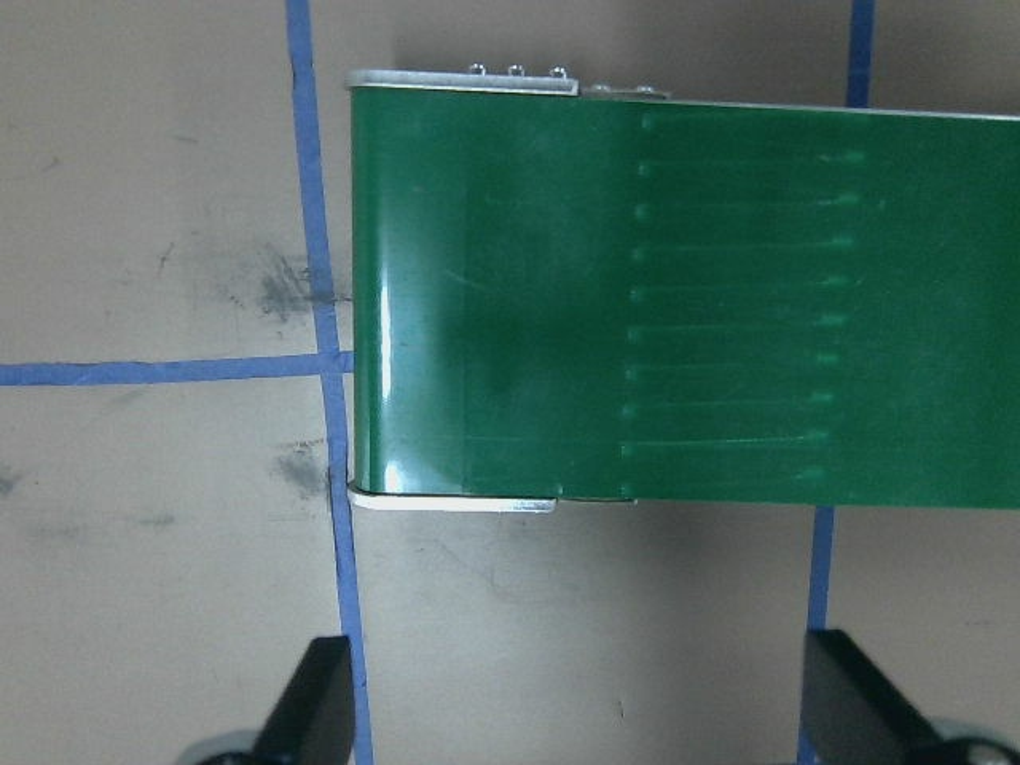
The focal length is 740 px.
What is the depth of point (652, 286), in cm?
27.6
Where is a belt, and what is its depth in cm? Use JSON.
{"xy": [686, 287], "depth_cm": 27.6}
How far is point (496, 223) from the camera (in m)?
0.269
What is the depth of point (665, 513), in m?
0.370
